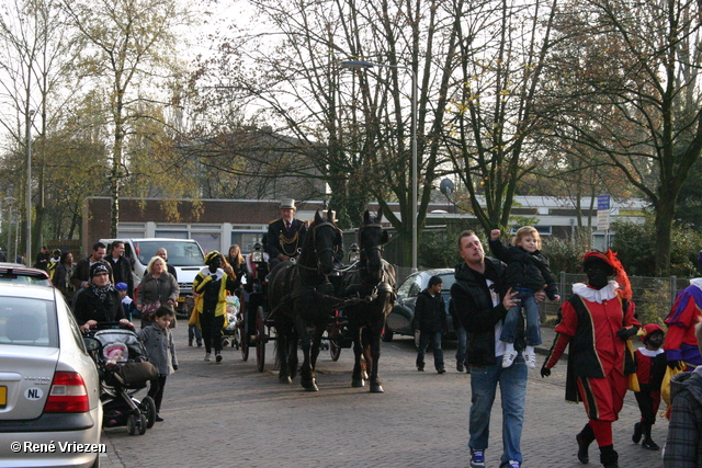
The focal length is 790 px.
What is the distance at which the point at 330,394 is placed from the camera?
10.4 metres

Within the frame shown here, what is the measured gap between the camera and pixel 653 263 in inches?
776

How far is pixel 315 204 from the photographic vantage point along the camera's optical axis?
168 ft

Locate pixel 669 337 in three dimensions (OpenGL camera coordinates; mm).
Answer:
(2776, -898, -6887)

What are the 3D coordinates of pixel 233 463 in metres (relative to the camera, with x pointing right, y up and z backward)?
(-1.00, -1.95, -6.72)

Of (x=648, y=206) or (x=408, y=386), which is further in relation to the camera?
(x=648, y=206)

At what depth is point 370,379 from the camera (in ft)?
34.8

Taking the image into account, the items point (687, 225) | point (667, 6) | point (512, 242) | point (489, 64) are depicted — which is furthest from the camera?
point (687, 225)

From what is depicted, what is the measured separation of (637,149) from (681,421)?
32.9 m

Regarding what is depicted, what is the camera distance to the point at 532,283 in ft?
19.1

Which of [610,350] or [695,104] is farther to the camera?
[695,104]

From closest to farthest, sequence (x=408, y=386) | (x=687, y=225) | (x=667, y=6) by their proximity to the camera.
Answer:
1. (x=408, y=386)
2. (x=667, y=6)
3. (x=687, y=225)

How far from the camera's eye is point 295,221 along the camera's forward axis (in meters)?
12.2

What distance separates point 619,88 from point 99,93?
28.7m

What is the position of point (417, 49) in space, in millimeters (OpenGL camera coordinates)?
(1995, 5540, -23766)

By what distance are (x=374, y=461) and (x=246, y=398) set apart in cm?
375

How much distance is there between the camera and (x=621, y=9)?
55.5 feet

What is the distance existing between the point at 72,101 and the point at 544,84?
93.4 ft

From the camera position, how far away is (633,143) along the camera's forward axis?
20.2 m

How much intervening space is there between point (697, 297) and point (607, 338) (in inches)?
38.6

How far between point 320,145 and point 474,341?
19703 millimetres

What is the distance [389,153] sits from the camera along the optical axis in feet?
79.7
